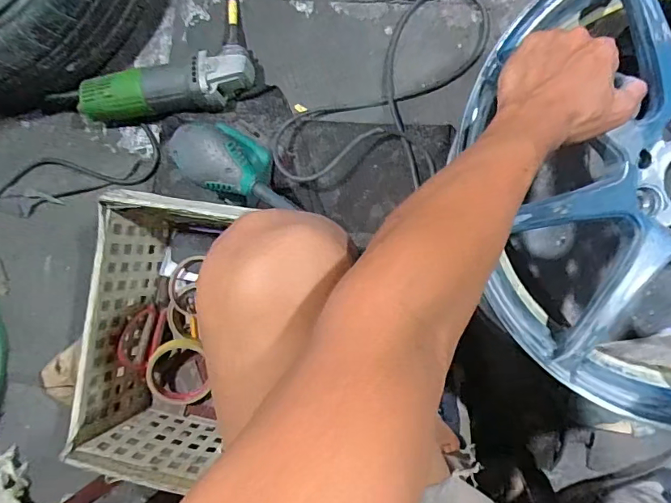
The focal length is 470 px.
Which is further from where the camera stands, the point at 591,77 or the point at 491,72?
the point at 491,72

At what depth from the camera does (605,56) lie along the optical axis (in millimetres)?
369

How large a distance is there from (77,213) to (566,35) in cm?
70.6

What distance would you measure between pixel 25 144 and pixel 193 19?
34.3 cm

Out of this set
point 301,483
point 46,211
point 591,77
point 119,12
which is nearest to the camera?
point 301,483

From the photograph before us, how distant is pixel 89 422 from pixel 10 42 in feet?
1.562

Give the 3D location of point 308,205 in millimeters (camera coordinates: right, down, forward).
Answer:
(-37, -65, 654)

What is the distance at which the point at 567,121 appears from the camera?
0.363 meters

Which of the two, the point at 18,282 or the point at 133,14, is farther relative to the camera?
the point at 18,282

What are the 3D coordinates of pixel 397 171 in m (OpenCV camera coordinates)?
(0.083, -0.107, 0.629)

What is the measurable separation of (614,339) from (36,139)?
89.9cm

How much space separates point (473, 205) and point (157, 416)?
23.58 inches

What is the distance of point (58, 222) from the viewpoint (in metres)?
0.742

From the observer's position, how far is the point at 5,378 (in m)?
0.790

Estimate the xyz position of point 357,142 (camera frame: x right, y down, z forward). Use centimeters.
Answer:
(2.9, -14.4, 61.9)

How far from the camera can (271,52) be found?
669 millimetres

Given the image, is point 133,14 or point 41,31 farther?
point 133,14

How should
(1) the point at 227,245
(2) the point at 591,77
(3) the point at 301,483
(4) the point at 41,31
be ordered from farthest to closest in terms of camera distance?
(4) the point at 41,31 > (2) the point at 591,77 > (1) the point at 227,245 > (3) the point at 301,483

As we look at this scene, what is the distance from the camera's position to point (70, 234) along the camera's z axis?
741 millimetres

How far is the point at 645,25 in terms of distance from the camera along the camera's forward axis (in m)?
0.396

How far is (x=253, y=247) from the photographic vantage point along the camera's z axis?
257 mm

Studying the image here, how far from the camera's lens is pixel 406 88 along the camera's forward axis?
0.635 metres

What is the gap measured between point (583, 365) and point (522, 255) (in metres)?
0.207
